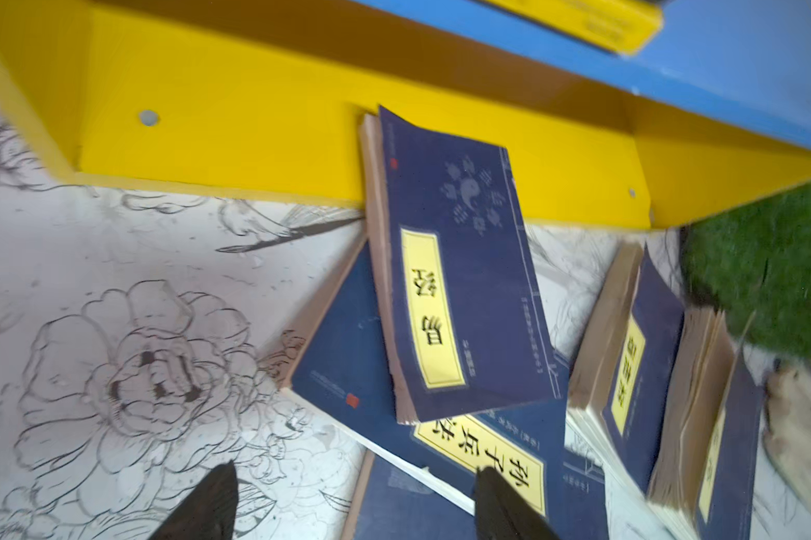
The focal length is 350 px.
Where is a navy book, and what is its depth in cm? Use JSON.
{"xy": [458, 293], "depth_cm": 22.7}
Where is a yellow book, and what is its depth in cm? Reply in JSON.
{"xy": [593, 13], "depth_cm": 11.3}
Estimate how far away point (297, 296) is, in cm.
21.5
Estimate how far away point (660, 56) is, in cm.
14.4
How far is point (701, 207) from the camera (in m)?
0.33
